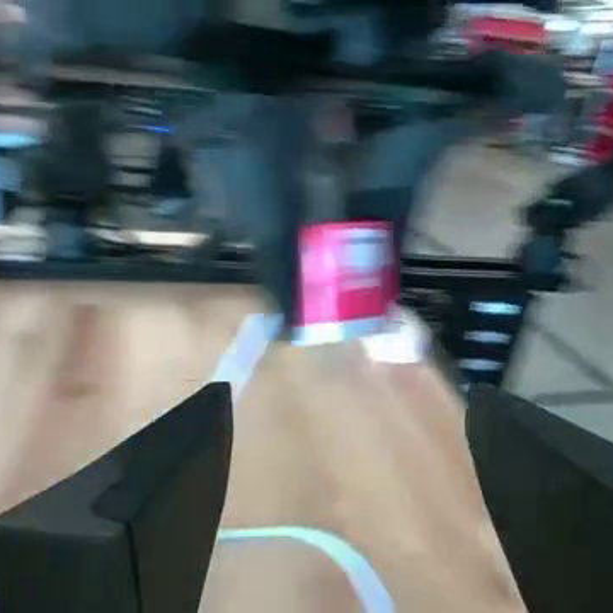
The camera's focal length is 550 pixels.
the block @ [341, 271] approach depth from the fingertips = 7 cm.
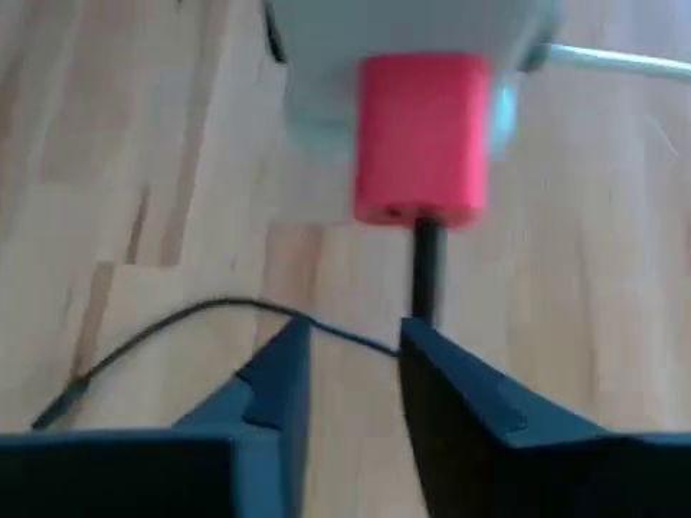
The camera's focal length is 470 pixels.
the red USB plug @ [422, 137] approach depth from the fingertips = 2 cm.
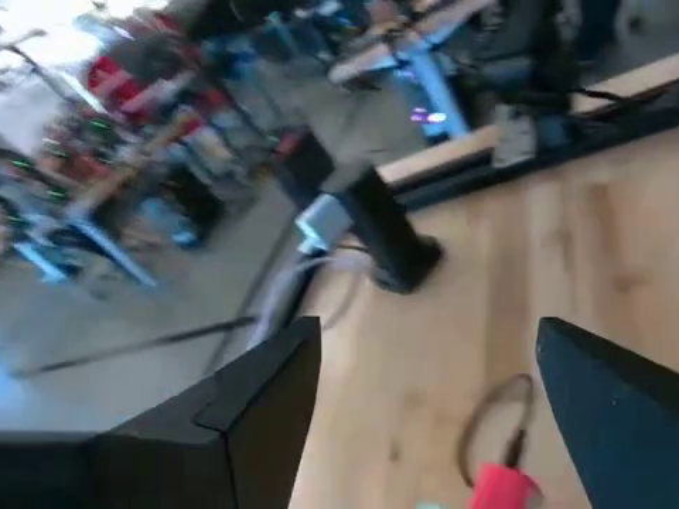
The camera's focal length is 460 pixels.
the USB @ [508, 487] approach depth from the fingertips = 10 cm.
